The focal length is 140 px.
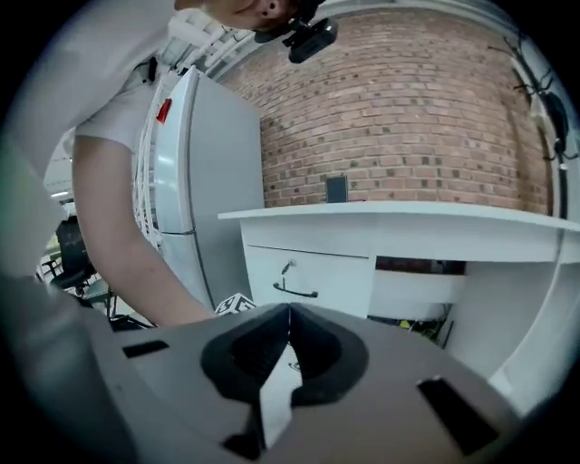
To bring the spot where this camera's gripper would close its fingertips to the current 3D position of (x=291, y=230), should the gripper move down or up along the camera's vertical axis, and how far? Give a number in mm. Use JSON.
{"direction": "up", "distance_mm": 57}

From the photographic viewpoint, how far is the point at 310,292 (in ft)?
0.931

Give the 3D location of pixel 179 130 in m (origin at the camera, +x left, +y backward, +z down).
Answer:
(0.449, -0.378, -0.409)

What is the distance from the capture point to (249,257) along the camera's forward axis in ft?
1.195

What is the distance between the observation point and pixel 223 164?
60.2 centimetres

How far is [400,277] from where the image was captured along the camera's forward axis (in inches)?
16.53

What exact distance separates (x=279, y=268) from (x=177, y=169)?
0.542m

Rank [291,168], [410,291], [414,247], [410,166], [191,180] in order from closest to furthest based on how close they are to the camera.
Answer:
[414,247], [410,291], [191,180], [410,166], [291,168]

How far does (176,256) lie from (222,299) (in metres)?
0.325

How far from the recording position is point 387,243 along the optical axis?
0.193 metres

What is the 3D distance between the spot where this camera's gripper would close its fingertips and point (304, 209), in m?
0.118

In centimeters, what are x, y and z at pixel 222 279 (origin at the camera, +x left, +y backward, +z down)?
(35.1, -62.8, 23.7)

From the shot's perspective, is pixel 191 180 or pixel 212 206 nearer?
pixel 191 180

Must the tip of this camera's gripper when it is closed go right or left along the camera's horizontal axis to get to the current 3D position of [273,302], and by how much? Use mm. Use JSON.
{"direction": "left", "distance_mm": 45}

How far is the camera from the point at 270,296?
0.354 metres

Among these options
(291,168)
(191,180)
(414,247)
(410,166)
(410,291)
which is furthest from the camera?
(291,168)

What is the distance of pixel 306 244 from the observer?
0.871 feet

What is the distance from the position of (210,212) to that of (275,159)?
0.583 meters

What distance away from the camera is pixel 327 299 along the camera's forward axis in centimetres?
26.7

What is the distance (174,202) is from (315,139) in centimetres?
81.4

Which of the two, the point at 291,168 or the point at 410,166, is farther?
the point at 291,168

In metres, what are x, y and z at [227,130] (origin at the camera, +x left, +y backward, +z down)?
(0.343, -0.594, -0.546)

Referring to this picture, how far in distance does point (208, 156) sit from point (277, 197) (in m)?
0.510

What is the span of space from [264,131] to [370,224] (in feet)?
3.482

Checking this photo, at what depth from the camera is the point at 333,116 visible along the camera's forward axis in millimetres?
643

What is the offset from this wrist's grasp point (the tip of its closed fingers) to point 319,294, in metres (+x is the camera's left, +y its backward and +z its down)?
(-0.065, -0.167, 0.080)

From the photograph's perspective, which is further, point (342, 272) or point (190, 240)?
point (190, 240)
